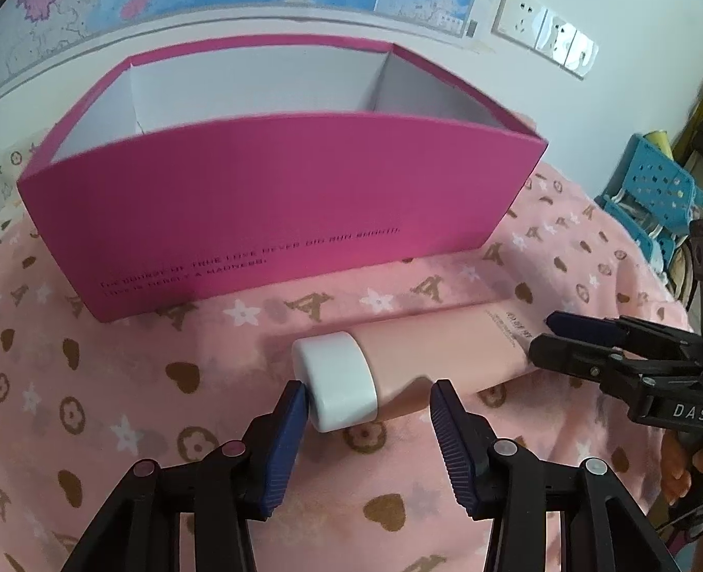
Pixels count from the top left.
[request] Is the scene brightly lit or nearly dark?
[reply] Brightly lit
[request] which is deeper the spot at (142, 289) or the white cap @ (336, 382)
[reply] the spot at (142, 289)
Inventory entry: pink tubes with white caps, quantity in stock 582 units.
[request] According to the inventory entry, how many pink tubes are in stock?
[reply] 582 units
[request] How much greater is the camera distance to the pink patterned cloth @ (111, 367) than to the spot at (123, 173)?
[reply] Around 3.8 cm, I think.
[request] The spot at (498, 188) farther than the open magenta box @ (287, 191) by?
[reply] by 4.9 cm
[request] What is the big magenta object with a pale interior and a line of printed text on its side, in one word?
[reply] Box
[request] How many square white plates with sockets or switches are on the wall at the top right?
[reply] Three
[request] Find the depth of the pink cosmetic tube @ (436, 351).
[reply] Around 13.4 cm.
